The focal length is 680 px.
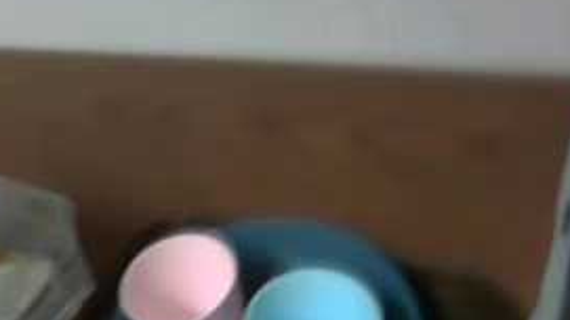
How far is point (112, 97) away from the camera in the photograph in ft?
2.54

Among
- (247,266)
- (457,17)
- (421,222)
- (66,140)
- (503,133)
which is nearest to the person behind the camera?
(247,266)

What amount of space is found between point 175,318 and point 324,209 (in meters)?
0.18

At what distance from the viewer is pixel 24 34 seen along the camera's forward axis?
0.89m

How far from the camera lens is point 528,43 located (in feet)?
2.17

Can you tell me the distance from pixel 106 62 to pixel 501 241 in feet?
1.70

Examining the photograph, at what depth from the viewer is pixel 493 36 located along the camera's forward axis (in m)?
0.67

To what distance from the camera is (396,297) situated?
17.77 inches

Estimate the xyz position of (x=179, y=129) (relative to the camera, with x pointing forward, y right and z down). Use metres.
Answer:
(0.704, -0.109, -0.032)

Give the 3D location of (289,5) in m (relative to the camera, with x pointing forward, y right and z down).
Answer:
(0.721, 0.001, -0.156)

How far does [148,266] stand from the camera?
0.45 m

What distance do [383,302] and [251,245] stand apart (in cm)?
10.4

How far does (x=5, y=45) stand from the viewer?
92.3 centimetres

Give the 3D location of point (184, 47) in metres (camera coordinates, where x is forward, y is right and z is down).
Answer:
(0.807, -0.120, -0.132)

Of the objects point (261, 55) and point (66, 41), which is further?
point (66, 41)

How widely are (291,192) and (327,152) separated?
5.8 cm

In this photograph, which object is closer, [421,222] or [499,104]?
[421,222]

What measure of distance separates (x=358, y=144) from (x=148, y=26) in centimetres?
31.4

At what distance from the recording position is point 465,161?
0.60m

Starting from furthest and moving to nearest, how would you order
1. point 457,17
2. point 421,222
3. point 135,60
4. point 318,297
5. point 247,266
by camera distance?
1. point 135,60
2. point 457,17
3. point 421,222
4. point 247,266
5. point 318,297

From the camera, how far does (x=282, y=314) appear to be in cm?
42.0

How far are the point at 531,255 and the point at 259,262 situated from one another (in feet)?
0.62

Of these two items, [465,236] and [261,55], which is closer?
[465,236]
